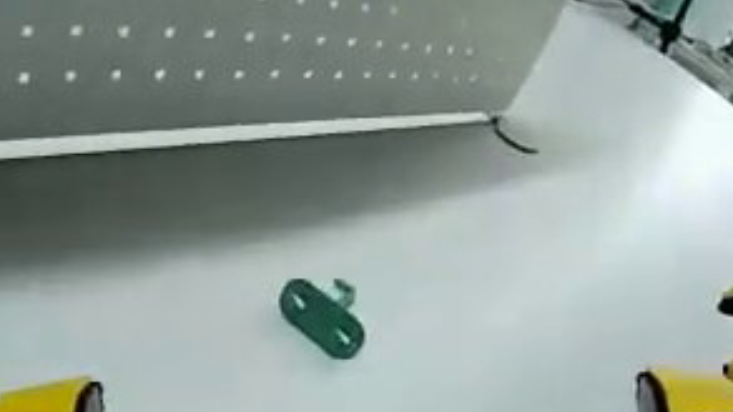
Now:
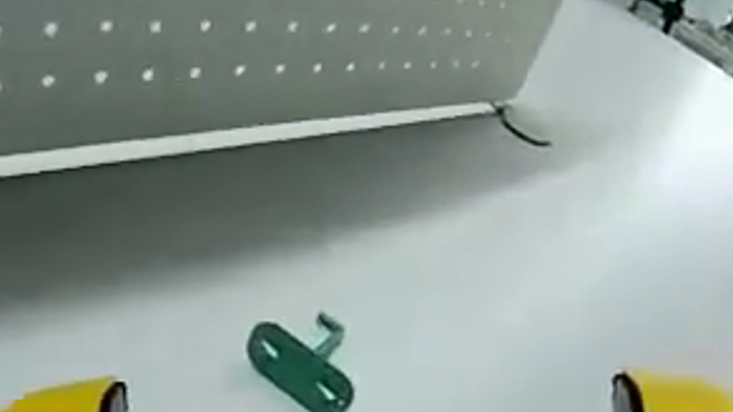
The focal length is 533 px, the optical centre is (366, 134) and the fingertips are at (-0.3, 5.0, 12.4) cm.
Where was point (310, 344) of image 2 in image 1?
[333, 297]
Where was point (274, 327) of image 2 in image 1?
[304, 283]
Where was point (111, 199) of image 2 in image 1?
[128, 181]
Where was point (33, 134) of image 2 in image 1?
[57, 121]
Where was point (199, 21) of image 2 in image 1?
[205, 30]
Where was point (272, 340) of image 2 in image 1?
[301, 293]
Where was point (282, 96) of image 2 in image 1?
[281, 99]
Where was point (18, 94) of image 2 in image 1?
[44, 86]
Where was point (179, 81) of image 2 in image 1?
[187, 82]
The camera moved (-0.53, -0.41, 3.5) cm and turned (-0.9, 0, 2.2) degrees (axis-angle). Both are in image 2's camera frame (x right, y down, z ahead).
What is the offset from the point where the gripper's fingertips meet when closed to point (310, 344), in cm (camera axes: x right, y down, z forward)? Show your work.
Match in image 1: (333, 297)
Lens distortion: too large to triangulate
Estimated depth ≈ 20.5 cm
Right of the camera ≈ -2.3 cm
Down from the camera ≈ 8.6 cm
Offset = (right, down, depth) − fingertips = (-2.3, 8.6, 20.5) − (-0.3, 5.0, 12.4) = (-2.0, 3.6, 8.1) cm
Is that point where the fingertips would close? no
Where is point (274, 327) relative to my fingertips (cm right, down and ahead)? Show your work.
Match in image 1: (304, 283)
Lens distortion: too large to triangulate
Estimated depth ≈ 17.9 cm
Right of the camera ≈ -3.3 cm
Down from the camera ≈ 6.9 cm
Offset = (right, down, depth) − fingertips = (-3.3, 6.9, 17.9) − (-0.3, 5.0, 12.4) = (-3.0, 1.9, 5.5) cm
Is that point where the fingertips would close? no
